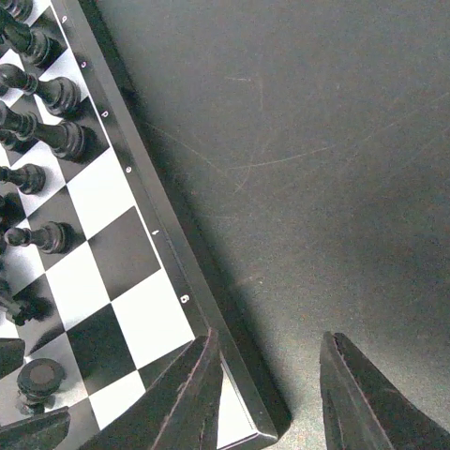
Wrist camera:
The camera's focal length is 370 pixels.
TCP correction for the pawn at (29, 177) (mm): left: 117, up: 15
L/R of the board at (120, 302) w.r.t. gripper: left
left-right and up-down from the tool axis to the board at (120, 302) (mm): left: 65, down: 28
